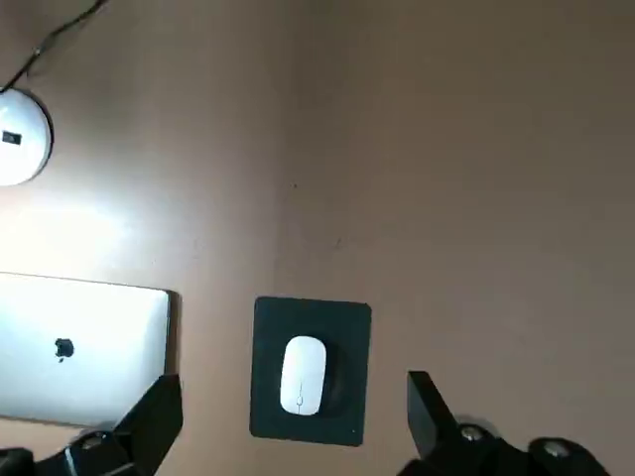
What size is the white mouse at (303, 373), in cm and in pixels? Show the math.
Physical size ≈ 10.1 cm
Opposite edges: (298, 413), (308, 336)
Apparent size = √((308 - 298)² + (413 - 336)²) = 78 px
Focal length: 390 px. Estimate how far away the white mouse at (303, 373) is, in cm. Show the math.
Distance = focal length × physical size / apparent size = 390 × 10.1 / 78 = 50.5 cm
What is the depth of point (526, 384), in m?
0.528
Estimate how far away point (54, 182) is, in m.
0.558
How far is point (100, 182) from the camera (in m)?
0.553
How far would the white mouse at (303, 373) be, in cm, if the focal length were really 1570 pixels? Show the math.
Distance = focal length × physical size / apparent size = 1570 × 10.1 / 78 = 203.3 cm
